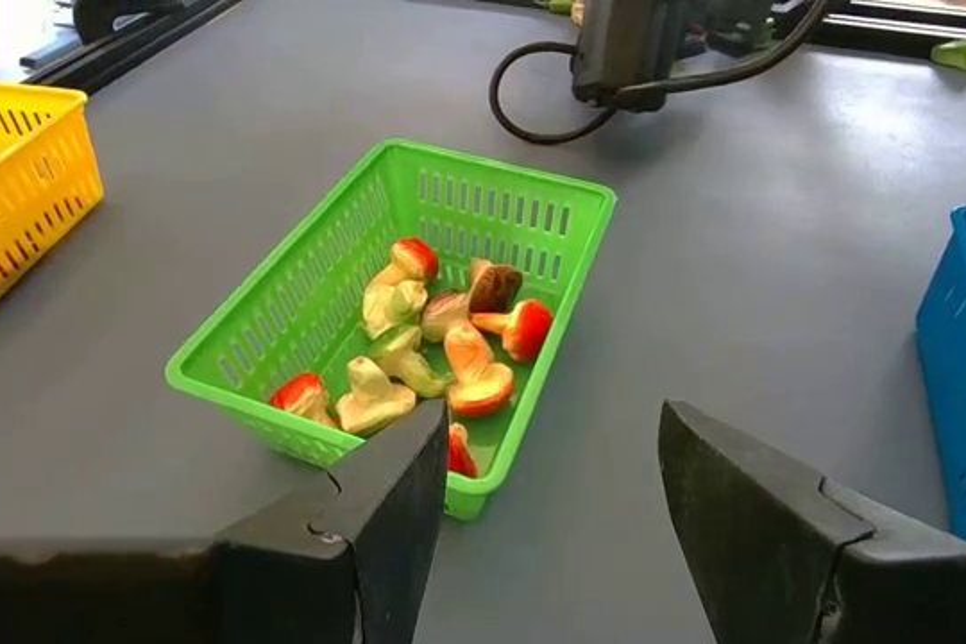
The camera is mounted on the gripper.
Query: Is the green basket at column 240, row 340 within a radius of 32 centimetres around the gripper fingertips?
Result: Yes
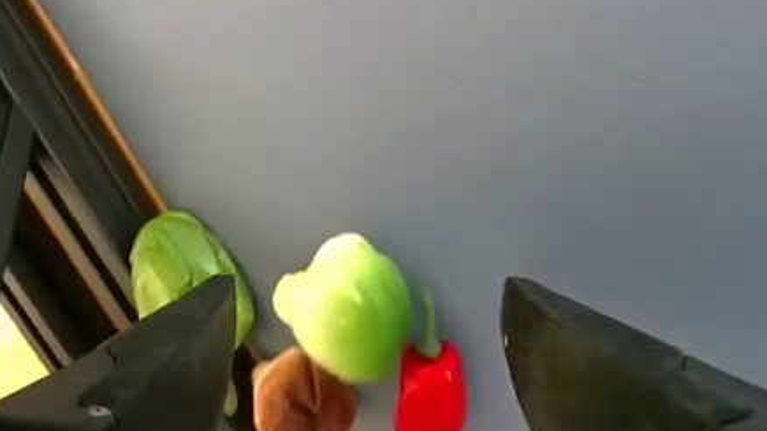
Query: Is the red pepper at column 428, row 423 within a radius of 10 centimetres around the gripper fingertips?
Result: Yes
